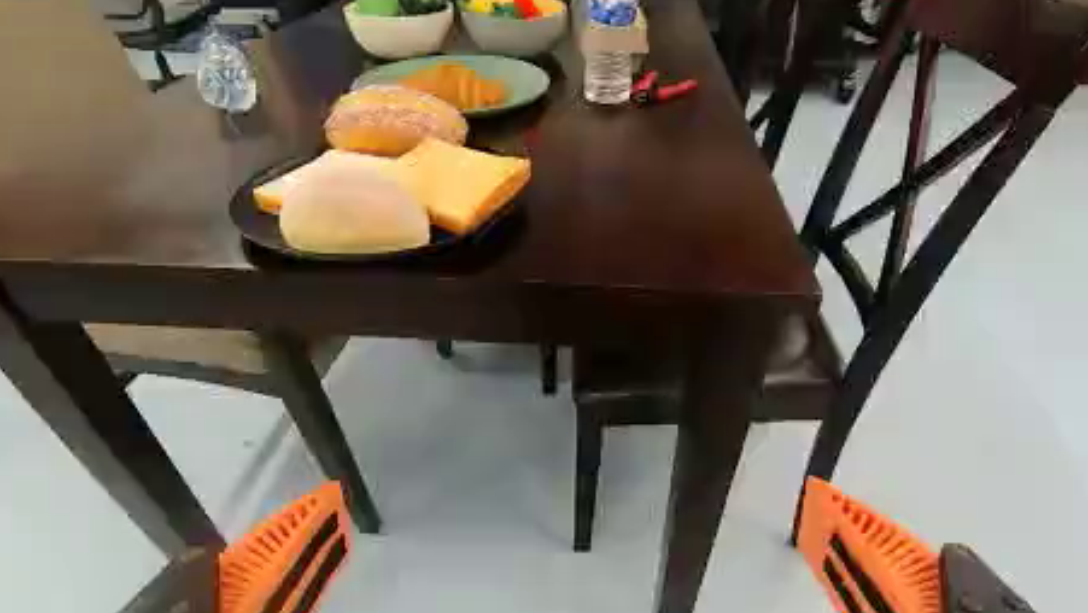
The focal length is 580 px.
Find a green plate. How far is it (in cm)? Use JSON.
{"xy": [531, 76], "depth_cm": 78.6}
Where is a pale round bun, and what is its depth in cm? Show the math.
Pixel: (358, 208)
Endpoints: (281, 202), (420, 202)
Span in pixels = 420 − 281 = 139 px
True span ≈ 9.8 cm
Distance from the camera = focal length × true span / span in pixels = 580 × 9.8 / 139 = 40.9 cm
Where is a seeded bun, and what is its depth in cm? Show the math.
Pixel: (396, 119)
Endpoints: (326, 120), (464, 120)
Span in pixels = 464 − 326 = 138 px
True span ≈ 13.1 cm
Distance from the camera = focal length × true span / span in pixels = 580 × 13.1 / 138 = 55.1 cm
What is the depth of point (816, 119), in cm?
280.9
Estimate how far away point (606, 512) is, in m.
1.10
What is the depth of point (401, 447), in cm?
121.3
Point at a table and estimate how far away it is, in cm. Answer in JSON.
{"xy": [613, 225], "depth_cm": 49.7}
